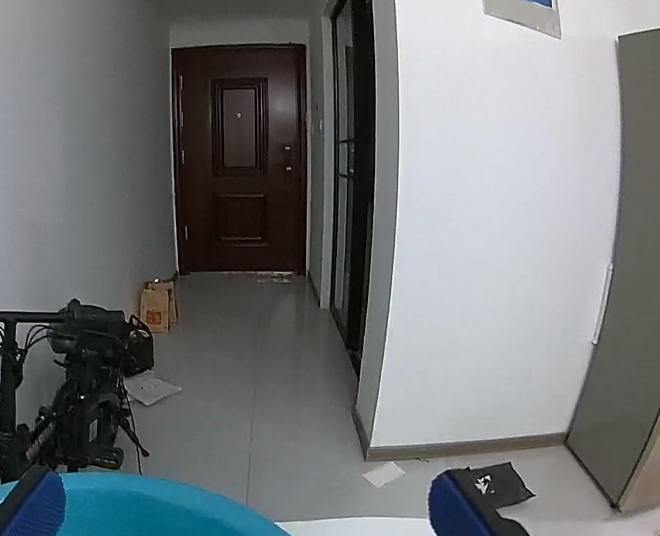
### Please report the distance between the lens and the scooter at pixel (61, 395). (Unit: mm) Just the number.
983

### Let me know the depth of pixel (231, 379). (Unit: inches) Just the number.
82.9

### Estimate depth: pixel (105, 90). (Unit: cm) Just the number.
203.1

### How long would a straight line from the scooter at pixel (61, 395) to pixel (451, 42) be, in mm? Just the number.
1593

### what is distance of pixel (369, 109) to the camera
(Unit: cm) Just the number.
217.8

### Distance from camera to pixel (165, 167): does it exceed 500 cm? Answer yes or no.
No

